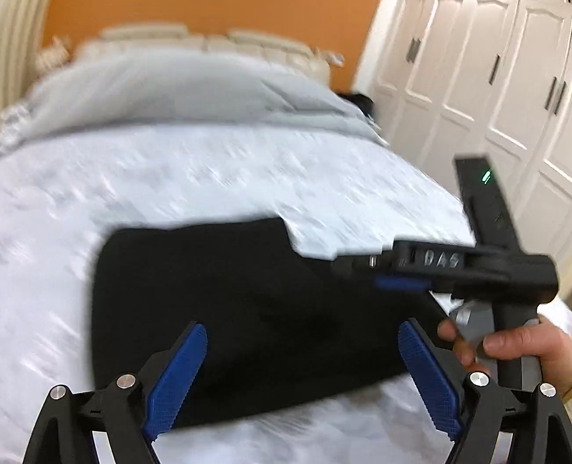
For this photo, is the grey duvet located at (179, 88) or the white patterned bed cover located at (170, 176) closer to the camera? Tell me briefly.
That's the white patterned bed cover.
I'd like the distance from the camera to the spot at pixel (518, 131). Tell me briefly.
Maybe 99.2 centimetres.
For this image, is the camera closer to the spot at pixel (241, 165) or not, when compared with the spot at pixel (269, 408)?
No
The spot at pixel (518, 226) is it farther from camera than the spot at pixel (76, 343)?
Yes
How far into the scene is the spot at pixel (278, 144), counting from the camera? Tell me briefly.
About 83.1 centimetres from the camera.
